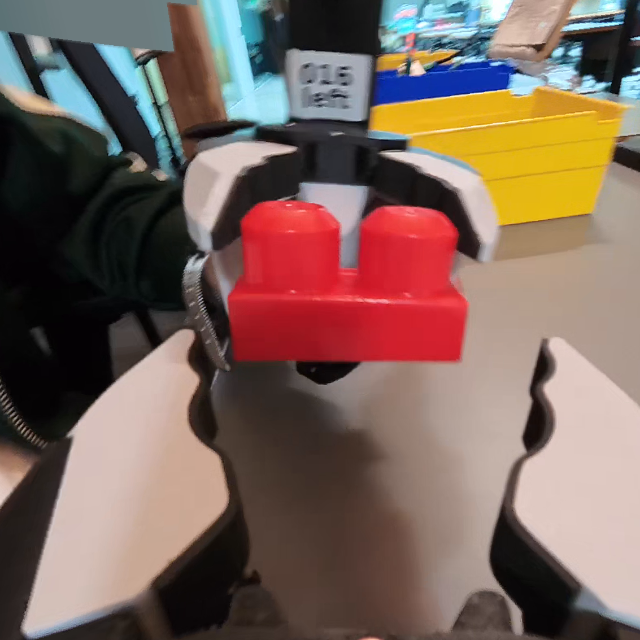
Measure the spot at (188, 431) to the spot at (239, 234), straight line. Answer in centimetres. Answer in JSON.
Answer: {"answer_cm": 6.3}
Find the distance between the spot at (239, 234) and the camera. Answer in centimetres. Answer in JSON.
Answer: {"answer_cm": 13.3}
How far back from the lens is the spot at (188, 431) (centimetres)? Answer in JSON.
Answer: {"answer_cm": 9.0}
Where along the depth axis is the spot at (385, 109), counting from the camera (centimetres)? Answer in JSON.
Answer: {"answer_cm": 58.5}
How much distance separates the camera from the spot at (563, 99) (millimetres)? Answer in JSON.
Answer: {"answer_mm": 513}
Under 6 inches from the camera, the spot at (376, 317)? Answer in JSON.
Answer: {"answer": true}
